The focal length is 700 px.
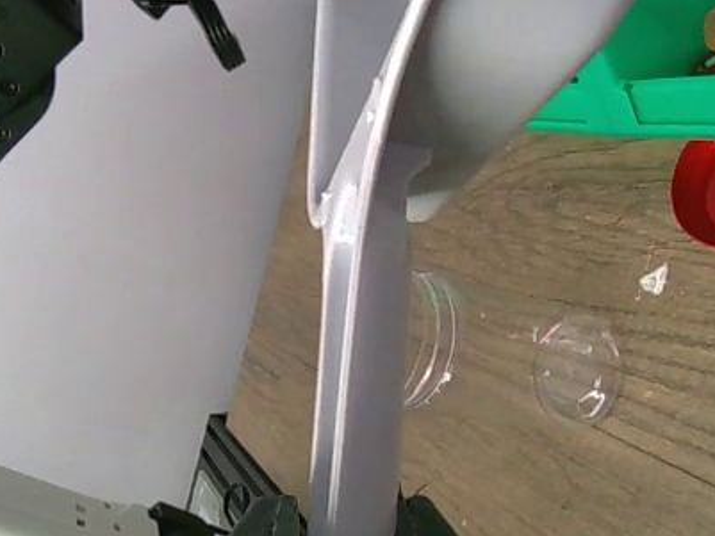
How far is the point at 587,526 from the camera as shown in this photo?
1.127 ft

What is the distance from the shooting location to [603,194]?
14.98 inches

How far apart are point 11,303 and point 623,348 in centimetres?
61.7

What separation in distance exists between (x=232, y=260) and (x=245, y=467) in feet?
0.798

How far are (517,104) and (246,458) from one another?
0.691 metres

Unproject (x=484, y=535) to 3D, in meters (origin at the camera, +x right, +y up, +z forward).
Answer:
(0.073, -0.156, 0.403)

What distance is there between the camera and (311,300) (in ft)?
2.177

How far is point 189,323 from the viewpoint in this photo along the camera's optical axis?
31.78 inches

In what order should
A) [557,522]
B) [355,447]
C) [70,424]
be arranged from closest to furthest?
[355,447] → [557,522] → [70,424]

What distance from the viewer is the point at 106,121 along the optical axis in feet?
2.410

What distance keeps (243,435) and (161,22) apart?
0.454 m

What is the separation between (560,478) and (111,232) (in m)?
0.560

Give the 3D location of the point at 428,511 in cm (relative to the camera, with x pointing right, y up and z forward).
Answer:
(0.9, -2.9, 8.3)

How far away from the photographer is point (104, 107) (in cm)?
73.2

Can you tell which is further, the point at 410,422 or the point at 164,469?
the point at 164,469

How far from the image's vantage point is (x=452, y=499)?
1.420 feet

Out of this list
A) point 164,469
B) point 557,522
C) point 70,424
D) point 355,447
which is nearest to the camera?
point 355,447

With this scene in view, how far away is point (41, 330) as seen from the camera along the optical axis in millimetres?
733

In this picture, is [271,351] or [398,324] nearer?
[398,324]

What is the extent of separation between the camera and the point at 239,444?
29.37 inches

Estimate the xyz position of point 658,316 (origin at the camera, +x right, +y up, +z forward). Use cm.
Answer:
(14.3, -2.3, 33.5)

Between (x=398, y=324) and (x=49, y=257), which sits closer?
(x=398, y=324)

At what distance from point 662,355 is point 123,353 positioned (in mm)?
609
